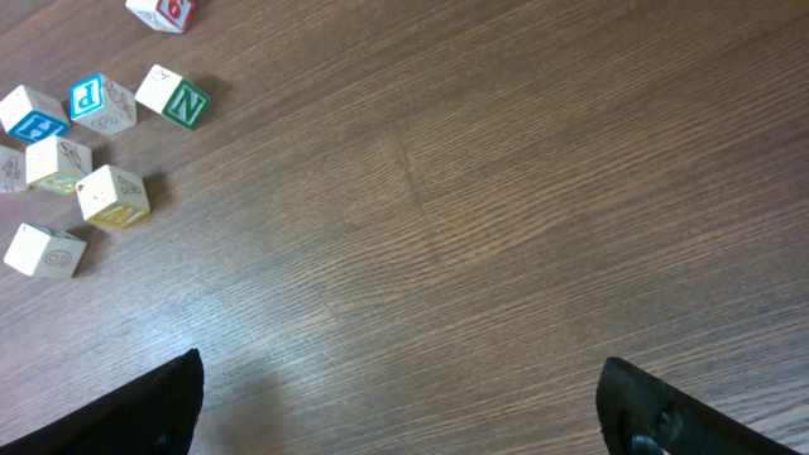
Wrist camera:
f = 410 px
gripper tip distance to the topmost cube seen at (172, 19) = 35.2 cm.
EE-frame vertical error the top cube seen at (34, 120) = Up 1.4 cm.
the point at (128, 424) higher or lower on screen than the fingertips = Lower.
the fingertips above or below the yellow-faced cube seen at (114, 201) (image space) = Below.
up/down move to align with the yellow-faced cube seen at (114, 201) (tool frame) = Down 2.8 cm.
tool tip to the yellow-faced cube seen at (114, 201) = 27.0 cm.
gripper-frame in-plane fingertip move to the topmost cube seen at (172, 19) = Left 18.3 cm; up 8.7 cm.
